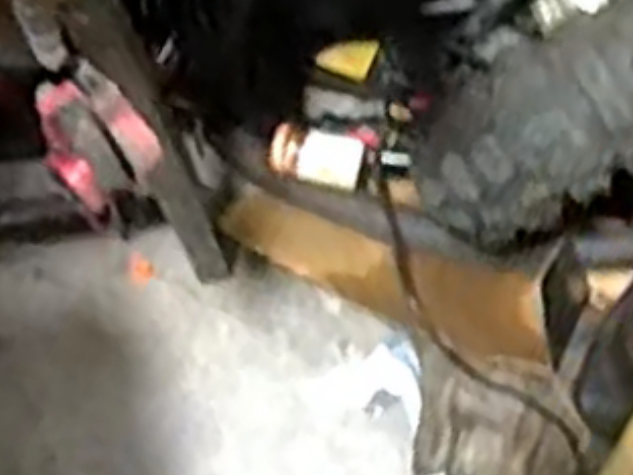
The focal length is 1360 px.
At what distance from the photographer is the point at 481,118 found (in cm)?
67.8

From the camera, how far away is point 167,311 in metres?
0.92

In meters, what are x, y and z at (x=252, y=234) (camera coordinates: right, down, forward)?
(-0.042, -0.002, 0.899)

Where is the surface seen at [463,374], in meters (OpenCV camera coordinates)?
(0.092, 0.085, 0.847)

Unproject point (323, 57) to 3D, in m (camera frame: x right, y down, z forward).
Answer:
(0.005, -0.127, 0.964)

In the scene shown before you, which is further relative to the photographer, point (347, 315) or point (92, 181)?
point (347, 315)

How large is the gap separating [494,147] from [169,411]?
0.33 m

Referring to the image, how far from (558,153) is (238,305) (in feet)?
1.11

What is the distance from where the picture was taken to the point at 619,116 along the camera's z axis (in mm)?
645

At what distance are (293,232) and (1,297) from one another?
199 millimetres

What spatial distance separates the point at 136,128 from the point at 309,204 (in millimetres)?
349

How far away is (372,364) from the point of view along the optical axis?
2.955ft

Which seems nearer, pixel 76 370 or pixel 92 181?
pixel 92 181

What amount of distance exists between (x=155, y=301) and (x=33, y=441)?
11.8 cm

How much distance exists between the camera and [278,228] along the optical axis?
897mm

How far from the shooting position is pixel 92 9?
0.60 m

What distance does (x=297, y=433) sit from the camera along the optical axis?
891mm

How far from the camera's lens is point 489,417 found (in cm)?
84.4

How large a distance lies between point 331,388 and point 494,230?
0.22 metres

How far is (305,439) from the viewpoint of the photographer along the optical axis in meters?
0.89

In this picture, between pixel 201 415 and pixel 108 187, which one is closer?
pixel 108 187
